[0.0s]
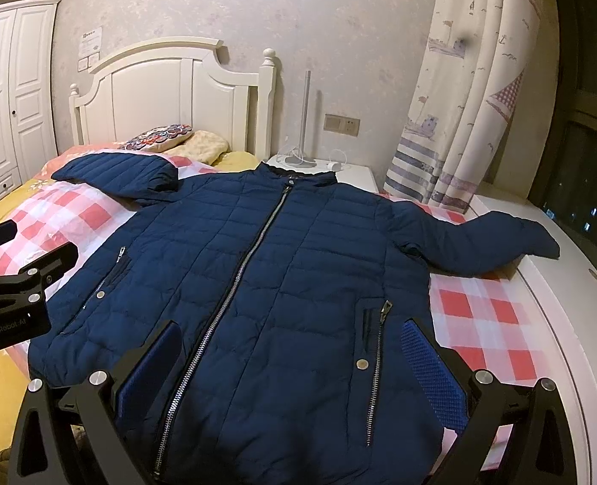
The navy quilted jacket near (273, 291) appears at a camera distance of 11.3 inches.
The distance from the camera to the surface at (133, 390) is 2.5 inches.
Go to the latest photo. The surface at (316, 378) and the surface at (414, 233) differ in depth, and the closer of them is the surface at (316, 378).
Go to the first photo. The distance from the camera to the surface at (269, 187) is 20.4 inches.
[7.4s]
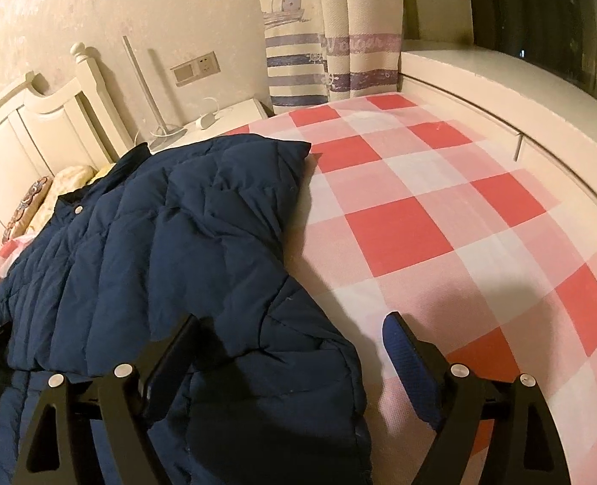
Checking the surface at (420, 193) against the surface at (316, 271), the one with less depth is the surface at (316, 271).
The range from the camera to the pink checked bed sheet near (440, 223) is 5.8 inches.
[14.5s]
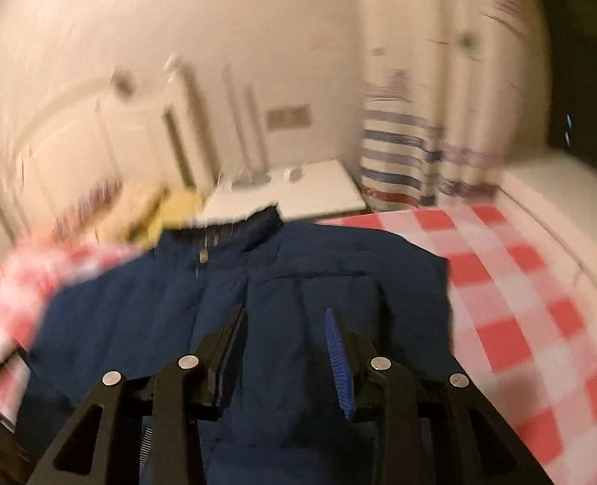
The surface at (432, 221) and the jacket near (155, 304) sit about 14.7 inches from each other.
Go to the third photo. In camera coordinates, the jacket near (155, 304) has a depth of 10.2 inches.
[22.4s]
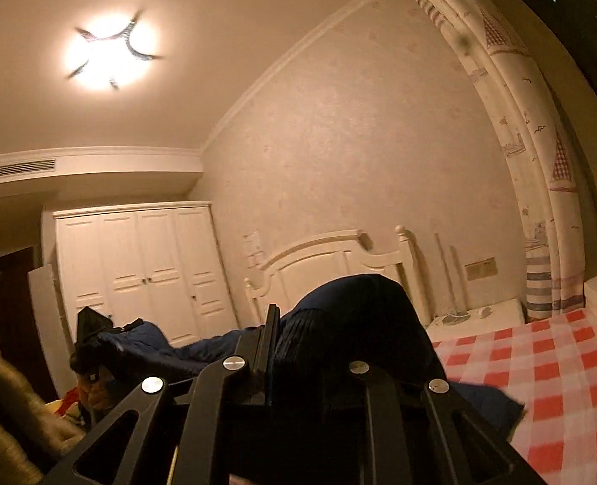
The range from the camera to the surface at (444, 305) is 46.0 inches.
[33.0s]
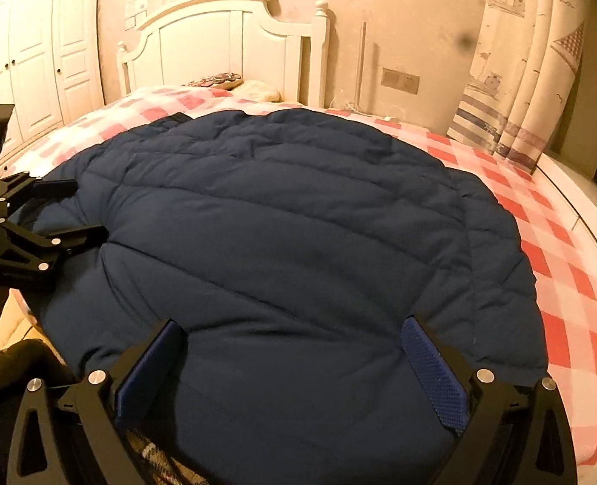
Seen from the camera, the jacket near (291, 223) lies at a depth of 5.2 inches.
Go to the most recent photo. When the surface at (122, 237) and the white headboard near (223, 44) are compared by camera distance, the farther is the white headboard near (223, 44).
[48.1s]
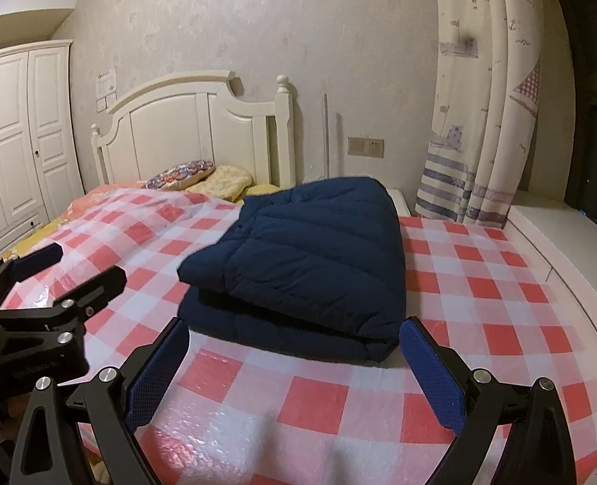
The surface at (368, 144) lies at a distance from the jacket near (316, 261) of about 38.0 inches.
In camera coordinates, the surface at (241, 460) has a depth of 6.3 inches.
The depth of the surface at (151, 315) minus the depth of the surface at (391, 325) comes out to 3.4 inches.
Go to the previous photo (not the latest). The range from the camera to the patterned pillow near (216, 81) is 35.2 inches.
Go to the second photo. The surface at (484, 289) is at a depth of 4.4 inches.
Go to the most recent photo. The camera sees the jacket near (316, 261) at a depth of 10.0 inches.
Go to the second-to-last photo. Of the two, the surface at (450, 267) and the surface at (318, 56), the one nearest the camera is the surface at (450, 267).
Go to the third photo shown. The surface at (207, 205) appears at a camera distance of 33.0 inches.
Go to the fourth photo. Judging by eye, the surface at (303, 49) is 61.0 inches from the camera.
